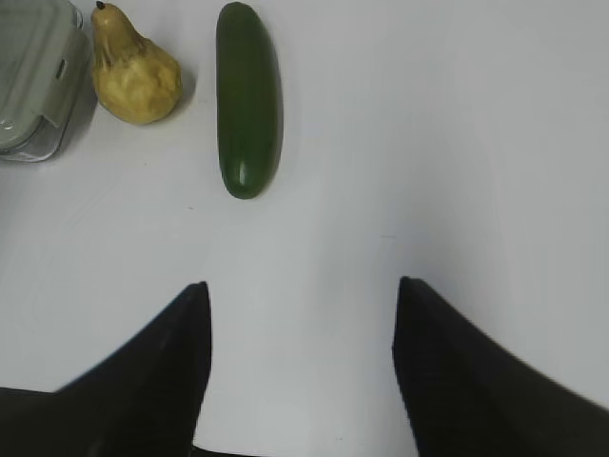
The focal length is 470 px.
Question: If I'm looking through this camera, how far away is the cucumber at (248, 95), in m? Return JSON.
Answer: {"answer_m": 0.350}

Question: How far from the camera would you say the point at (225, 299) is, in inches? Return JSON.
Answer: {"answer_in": 13.2}

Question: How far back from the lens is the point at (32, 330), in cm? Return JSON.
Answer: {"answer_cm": 34.0}

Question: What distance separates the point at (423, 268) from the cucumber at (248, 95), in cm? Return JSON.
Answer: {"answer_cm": 18.0}

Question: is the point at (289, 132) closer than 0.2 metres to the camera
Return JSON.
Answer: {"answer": false}

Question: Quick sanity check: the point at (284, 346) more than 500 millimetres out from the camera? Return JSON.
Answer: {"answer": false}

